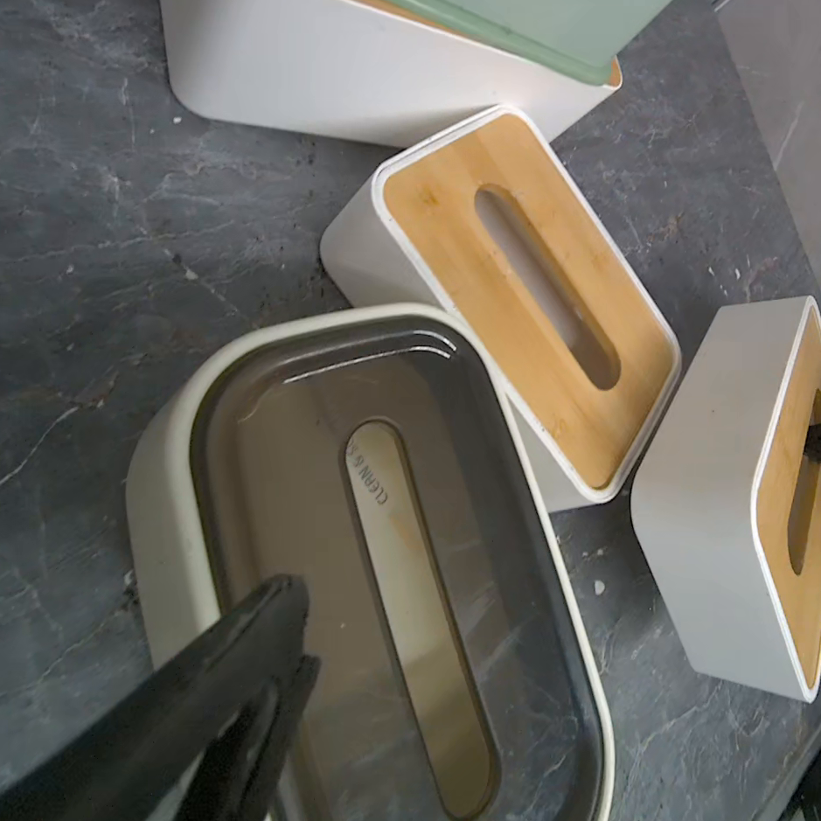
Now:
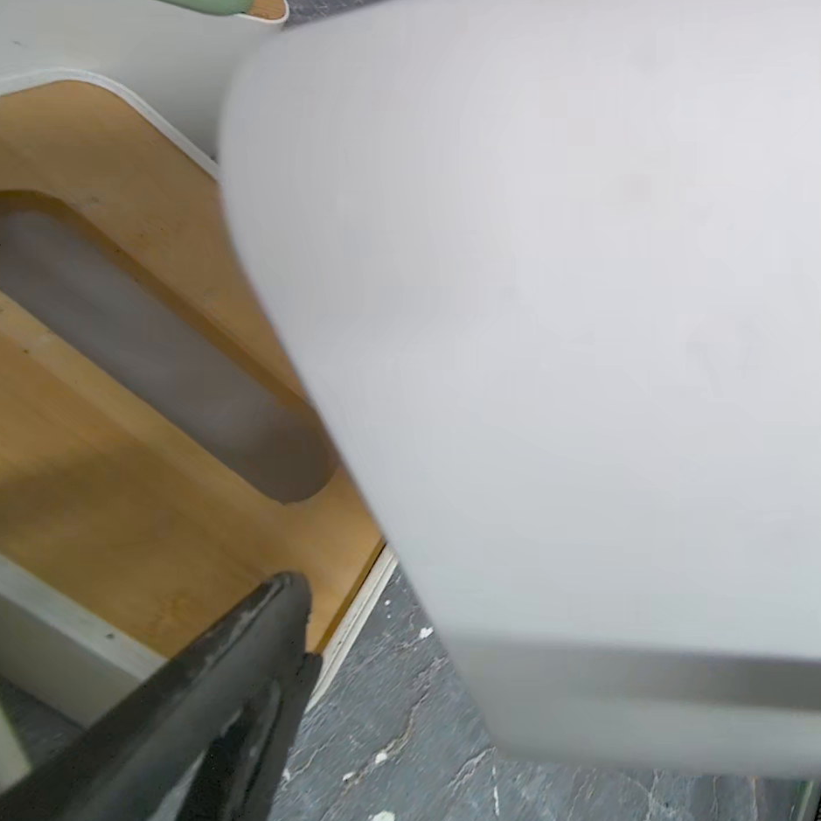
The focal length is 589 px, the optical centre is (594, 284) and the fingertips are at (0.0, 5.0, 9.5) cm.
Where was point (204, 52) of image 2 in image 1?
[579, 104]
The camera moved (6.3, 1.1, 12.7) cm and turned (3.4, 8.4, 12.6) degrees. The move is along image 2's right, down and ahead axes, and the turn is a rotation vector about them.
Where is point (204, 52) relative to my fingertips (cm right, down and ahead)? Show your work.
In image 1: (579, 104)
Lens distortion: small
With the camera's turn undone = (579, 104) rotated by (-3.4, -8.4, -12.6) degrees = (458, 155)
Shift in x = 458 - 204 = 254 px
Pixels from centre = 458 - 594 = -136 px
Depth = (focal length * move right - pixels from centre * move ahead) / shift = (589 * 6.3 - (-136) * 12.7) / 254 = (3710.7 - (-1727.2)) / 254 = 5437.9 / 254 = 21.4 cm
Right of the camera ~ -14.2 cm
Down from the camera ~ -7.9 cm
Offset = (right, down, depth) - fingertips = (-14.2, -7.9, 21.4) - (0.0, 5.0, 9.5) = (-14.2, -12.9, 11.9) cm
Between the fingers? no
